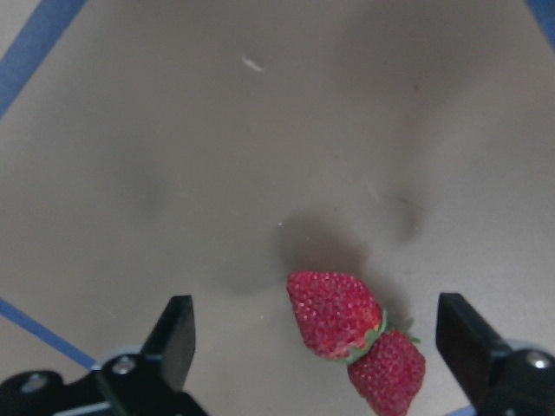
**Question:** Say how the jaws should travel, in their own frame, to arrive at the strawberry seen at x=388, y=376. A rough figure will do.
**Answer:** 3 centimetres to the right, 2 centimetres down, 1 centimetre back.

